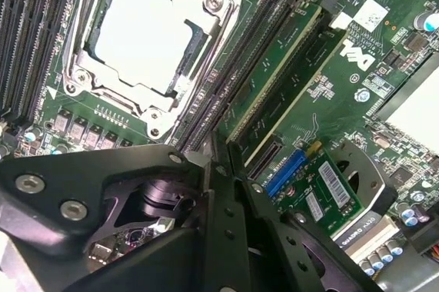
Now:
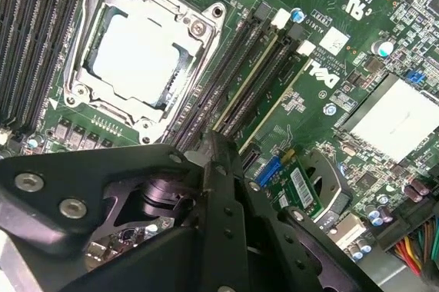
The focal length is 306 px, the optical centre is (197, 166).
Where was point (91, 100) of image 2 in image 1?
[94, 87]
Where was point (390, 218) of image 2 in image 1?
[427, 217]
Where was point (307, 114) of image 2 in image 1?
[336, 101]
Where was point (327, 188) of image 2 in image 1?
[366, 185]
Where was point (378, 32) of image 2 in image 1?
[423, 3]
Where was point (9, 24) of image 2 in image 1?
[0, 2]
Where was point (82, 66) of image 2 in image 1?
[83, 49]
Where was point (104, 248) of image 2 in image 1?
[109, 251]
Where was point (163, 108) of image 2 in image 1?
[174, 96]
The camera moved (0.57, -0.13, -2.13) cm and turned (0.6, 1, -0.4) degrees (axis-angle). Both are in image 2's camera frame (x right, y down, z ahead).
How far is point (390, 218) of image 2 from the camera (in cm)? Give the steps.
In image 1: (427, 217)
Lens distortion: small
Corrected for the turn = (427, 217) rotated by (-0.6, -1, 0.4) degrees = (419, 221)
Shift in x = 419 - 390 = 29 px
Pixels from centre = 419 - 197 = 222 px
Depth = (focal length × move right - pixels from centre × move ahead) / shift = (306 × 0.57 - 222 × (-2.13)) / 29 = (174.42 - (-472.86)) / 29 = 647.28 / 29 = 22.3 cm
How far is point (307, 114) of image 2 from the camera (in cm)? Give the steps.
In image 1: (336, 101)
Lens distortion: small
Corrected for the turn = (336, 101) rotated by (-0.6, -1, 0.4) degrees = (330, 106)
Shift in x = 330 - 307 = 23 px
Pixels from centre = 330 - 197 = 133 px
Depth = (focal length × move right - pixels from centre × move ahead) / shift = (306 × 0.57 - 133 × (-2.13)) / 23 = (174.42 - (-283.29)) / 23 = 457.71 / 23 = 19.9 cm
